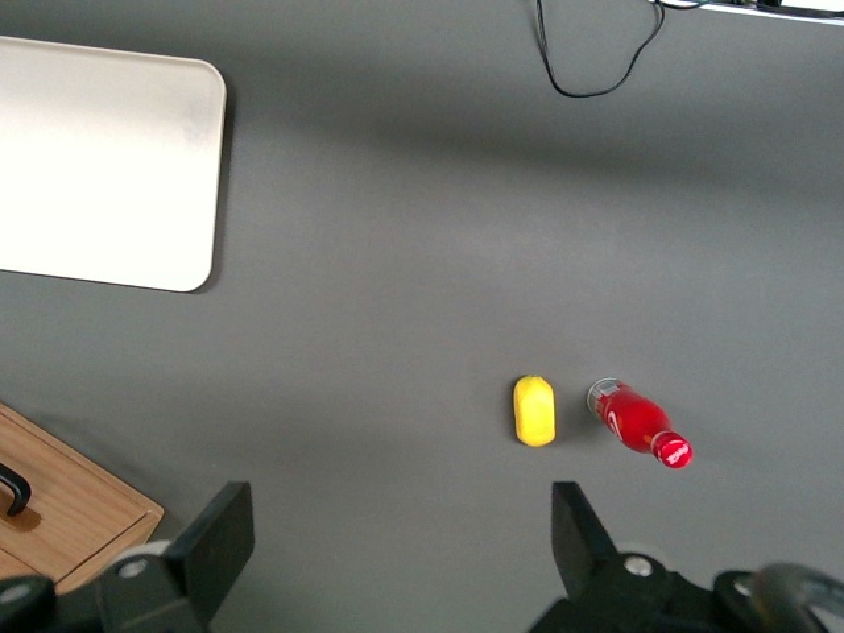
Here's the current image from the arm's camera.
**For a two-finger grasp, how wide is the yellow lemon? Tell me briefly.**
1.8 in

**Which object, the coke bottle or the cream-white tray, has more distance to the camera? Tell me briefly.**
That would be the cream-white tray.

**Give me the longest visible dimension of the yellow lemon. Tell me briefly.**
Roughly 3.1 in at its longest.

